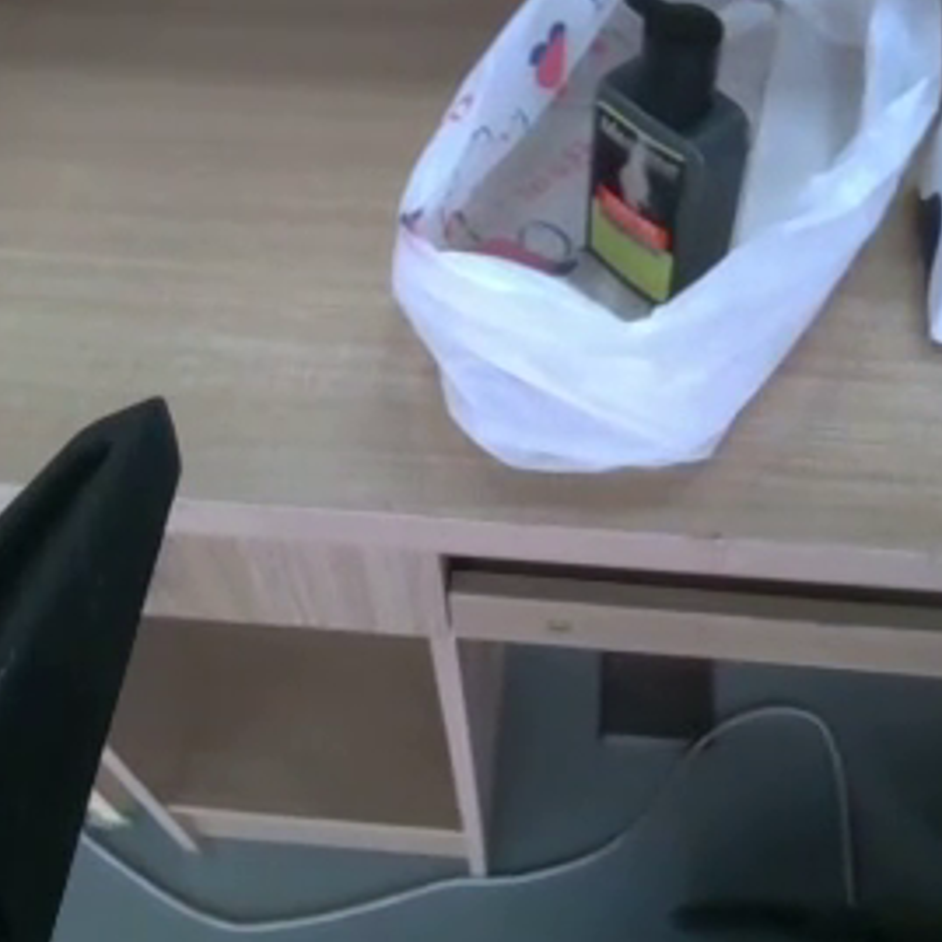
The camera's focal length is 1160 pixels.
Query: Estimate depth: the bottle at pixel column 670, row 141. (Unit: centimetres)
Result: I'd say 45.3cm.
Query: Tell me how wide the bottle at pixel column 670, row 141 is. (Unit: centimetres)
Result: That'd be about 6.2cm.
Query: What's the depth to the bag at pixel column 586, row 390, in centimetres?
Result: About 42.6cm.
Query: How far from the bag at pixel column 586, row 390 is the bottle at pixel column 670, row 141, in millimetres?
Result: About 109mm apart.
